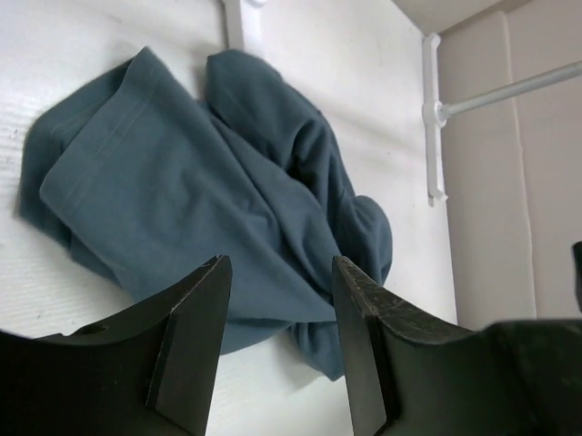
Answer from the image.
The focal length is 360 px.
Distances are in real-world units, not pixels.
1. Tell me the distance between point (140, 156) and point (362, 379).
Approx. 0.216 m.
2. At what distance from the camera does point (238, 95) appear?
Approx. 0.308 m.
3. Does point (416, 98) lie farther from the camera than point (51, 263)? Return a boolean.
True
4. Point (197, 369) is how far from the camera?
Approx. 0.099 m.
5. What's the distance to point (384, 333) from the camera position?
Approx. 0.070 m.
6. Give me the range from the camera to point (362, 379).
Approx. 0.085 m.
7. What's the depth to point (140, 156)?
Approx. 0.243 m.
